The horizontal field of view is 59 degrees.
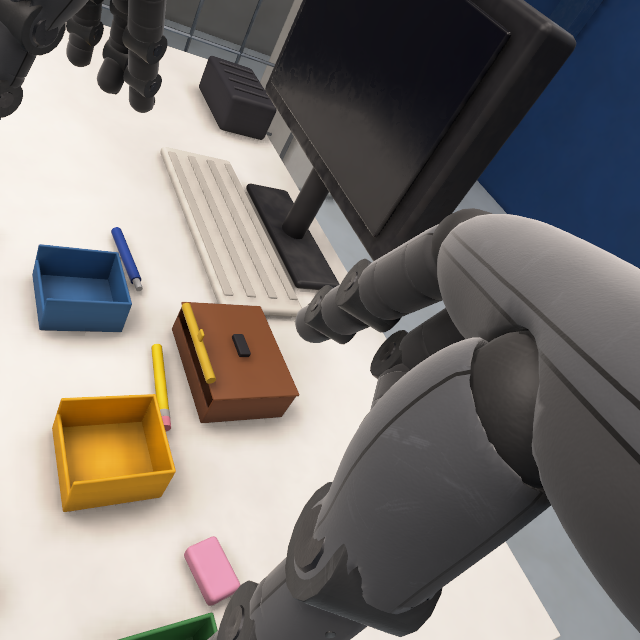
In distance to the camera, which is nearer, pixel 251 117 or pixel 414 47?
pixel 414 47

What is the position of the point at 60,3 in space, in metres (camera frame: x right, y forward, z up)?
(-0.105, 0.229, 0.128)

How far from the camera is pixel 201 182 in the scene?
1.063 metres

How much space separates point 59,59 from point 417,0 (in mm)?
799

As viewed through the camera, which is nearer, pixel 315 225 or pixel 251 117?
pixel 315 225

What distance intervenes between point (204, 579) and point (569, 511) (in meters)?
0.559

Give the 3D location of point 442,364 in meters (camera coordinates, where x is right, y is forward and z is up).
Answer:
(0.020, 0.091, -0.007)

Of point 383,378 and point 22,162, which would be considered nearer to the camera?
point 383,378

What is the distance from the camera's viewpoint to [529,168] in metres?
4.135

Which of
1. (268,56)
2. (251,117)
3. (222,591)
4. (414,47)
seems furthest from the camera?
(268,56)

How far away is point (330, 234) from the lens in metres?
2.773

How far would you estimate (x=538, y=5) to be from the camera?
13.524ft

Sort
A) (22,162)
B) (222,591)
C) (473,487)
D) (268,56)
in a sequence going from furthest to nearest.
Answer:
(268,56), (22,162), (222,591), (473,487)

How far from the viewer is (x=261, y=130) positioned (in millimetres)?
1340

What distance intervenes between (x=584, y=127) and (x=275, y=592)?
4319 mm

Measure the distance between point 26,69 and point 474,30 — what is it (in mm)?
610

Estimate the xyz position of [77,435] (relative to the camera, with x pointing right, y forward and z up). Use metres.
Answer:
(-0.264, 0.614, -0.126)

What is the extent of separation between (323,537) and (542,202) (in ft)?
14.228

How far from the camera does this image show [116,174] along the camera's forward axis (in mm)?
993

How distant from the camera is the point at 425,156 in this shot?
0.760m

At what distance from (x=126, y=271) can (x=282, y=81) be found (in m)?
0.497

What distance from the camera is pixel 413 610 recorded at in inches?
4.04

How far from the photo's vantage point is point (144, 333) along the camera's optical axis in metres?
0.767
